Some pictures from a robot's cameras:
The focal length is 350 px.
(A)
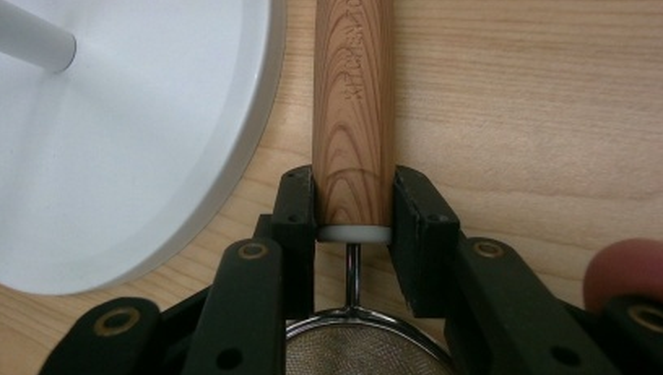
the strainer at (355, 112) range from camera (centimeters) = 9
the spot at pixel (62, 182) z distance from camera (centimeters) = 15
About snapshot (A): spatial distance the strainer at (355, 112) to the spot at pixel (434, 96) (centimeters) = 4
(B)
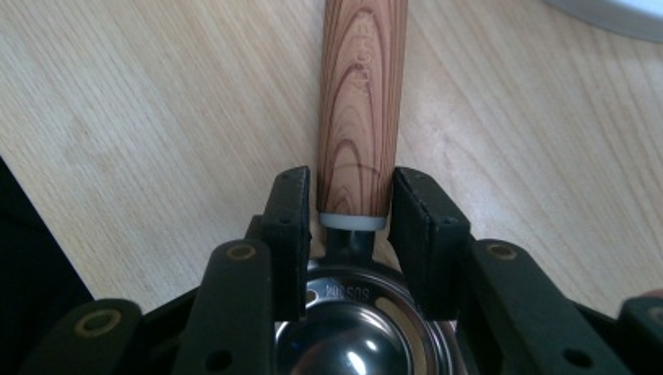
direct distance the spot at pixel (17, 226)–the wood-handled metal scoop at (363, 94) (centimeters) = 13
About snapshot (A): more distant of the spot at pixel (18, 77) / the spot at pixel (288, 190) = spot at pixel (18, 77)
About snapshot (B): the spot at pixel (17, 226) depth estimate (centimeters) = 12
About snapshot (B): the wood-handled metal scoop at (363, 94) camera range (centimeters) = 9
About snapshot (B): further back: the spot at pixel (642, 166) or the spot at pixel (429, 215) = spot at pixel (642, 166)
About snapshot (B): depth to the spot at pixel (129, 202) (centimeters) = 12
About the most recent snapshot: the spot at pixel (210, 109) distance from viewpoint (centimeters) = 11
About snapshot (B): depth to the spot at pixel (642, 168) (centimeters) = 12
